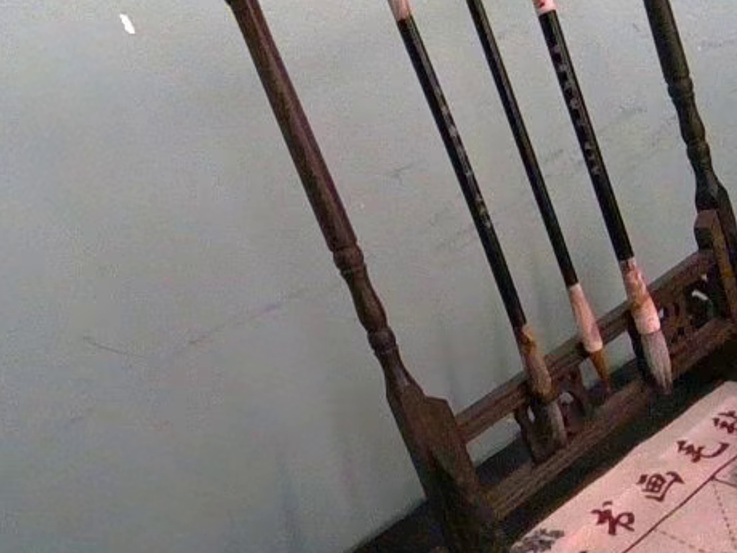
[request] Which one's nearer, the spot at (455, 180) or the spot at (382, 343)?
[reply] The spot at (382, 343)
[request] Which is nearer in depth, the spot at (229, 526) or the spot at (555, 379)?
[reply] The spot at (555, 379)
[request] From where the camera sits, does the spot at (420, 140) lie nearer than the spot at (696, 130)? Reply YES or NO.
[reply] NO
[request] Tell me the distance between the camera and the spot at (492, 289). Give it in centimetres. Round it.
[reply] 45cm
